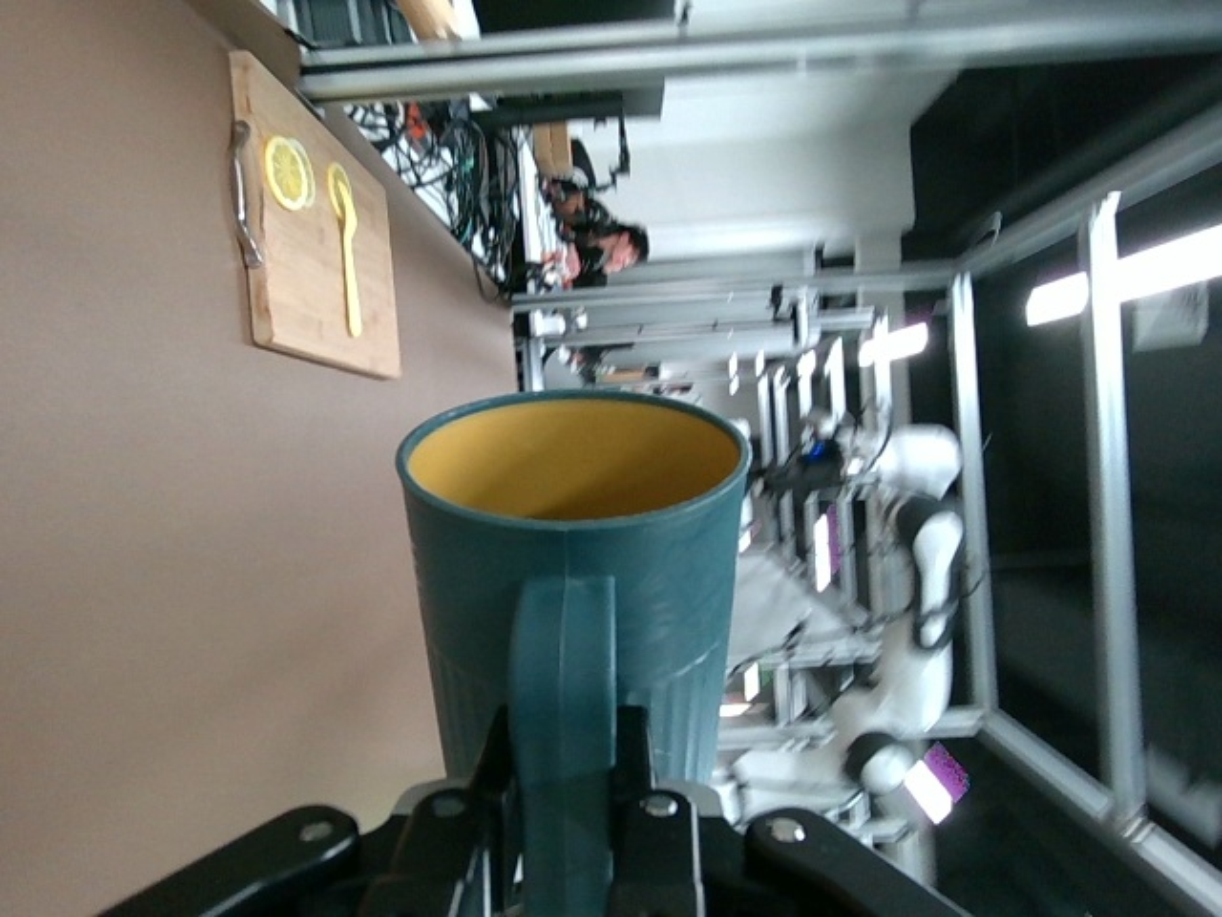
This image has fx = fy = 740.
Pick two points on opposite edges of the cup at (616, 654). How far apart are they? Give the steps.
Real size ≈ 6.3 cm
Edges: (428, 654), (724, 654)
Apparent size = 724 - 428 = 296 px
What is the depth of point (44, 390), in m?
0.382
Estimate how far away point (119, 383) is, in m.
0.439
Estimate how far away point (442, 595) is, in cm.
14.4
